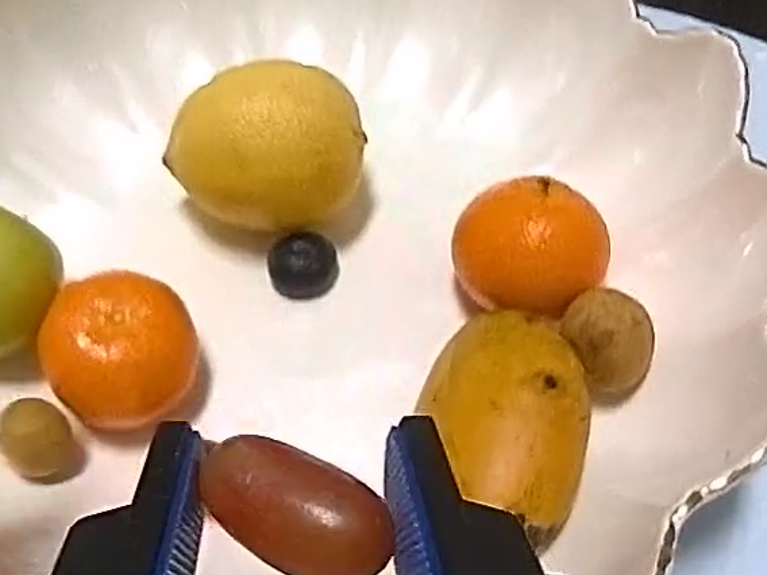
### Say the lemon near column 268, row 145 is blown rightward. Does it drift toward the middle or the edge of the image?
the middle

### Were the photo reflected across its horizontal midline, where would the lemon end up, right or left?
left

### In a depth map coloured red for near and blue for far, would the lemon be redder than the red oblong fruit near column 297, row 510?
no

